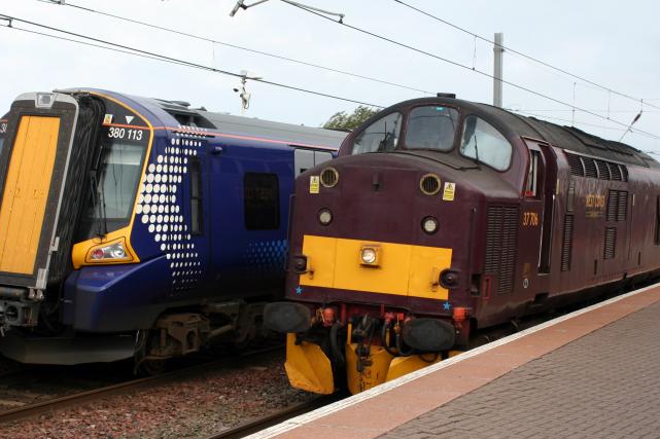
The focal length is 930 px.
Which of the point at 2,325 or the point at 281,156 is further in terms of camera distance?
the point at 281,156

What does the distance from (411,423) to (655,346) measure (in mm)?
5195

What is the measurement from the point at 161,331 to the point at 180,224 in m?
1.35

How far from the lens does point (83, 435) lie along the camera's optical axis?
9.00 metres

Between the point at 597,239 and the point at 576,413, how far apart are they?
6.76m

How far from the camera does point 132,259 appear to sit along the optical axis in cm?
1034

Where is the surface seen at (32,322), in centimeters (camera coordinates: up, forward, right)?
(-112, 1014, -325)

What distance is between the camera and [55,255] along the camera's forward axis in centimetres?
1021

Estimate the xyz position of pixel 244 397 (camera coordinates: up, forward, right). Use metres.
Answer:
(-2.10, 10.96, -1.01)

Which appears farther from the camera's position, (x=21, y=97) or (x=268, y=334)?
(x=268, y=334)

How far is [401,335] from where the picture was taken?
9.51m

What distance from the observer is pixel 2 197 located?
1067 centimetres

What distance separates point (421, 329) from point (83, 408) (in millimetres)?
3777

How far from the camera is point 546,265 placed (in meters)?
11.6

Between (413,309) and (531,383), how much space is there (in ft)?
4.72

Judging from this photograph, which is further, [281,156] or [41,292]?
[281,156]

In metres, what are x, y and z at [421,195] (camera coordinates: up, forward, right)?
(0.24, 9.55, 0.94)

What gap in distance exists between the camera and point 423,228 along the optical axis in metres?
9.51

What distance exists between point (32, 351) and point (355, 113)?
3948cm

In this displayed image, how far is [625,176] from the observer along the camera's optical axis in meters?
15.6

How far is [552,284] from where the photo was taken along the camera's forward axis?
39.3ft
